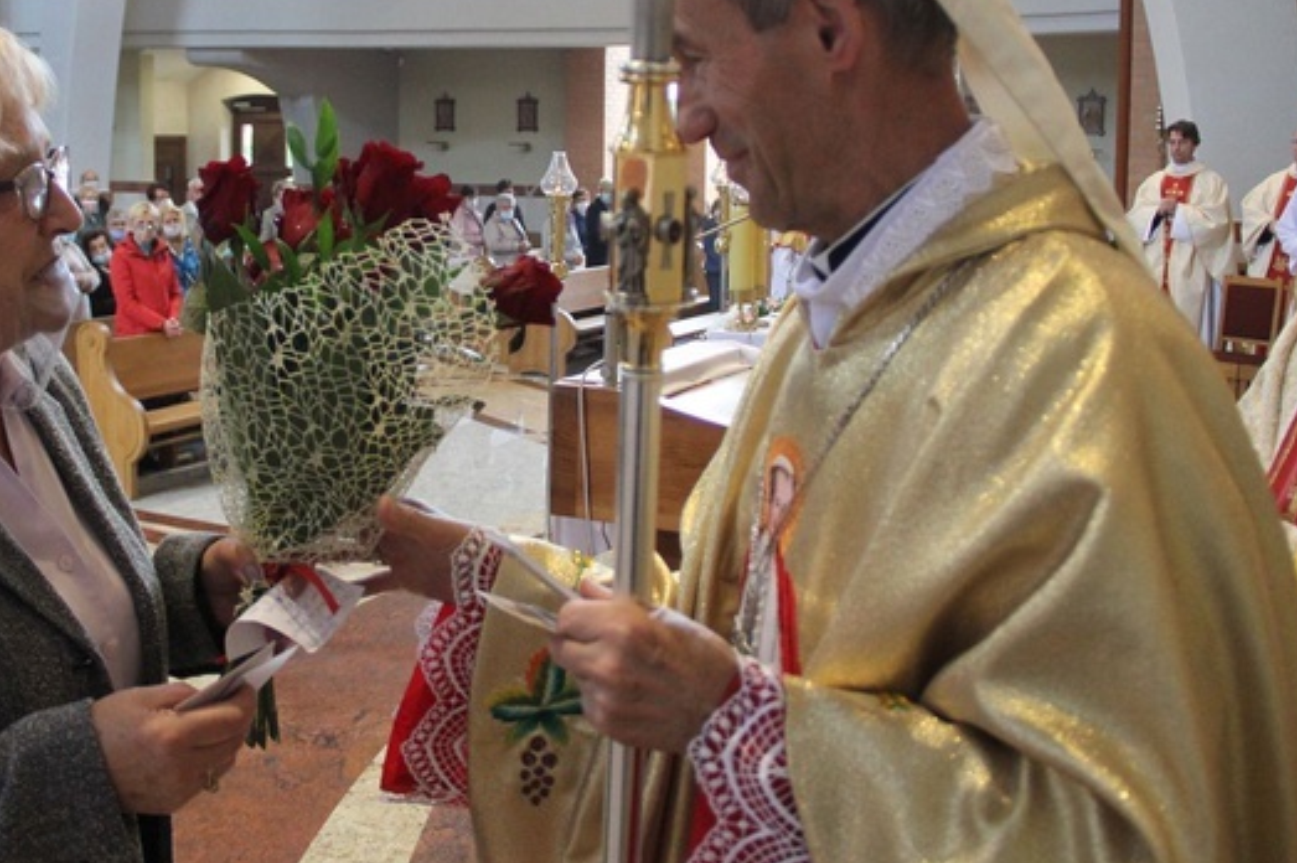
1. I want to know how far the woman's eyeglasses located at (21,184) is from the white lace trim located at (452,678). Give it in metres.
0.61
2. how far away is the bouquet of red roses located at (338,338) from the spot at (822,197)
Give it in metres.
0.41
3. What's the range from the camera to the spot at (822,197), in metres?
1.67
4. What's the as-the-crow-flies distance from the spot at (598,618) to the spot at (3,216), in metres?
0.67
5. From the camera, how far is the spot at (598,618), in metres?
1.47
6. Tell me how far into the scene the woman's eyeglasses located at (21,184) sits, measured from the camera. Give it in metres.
1.80
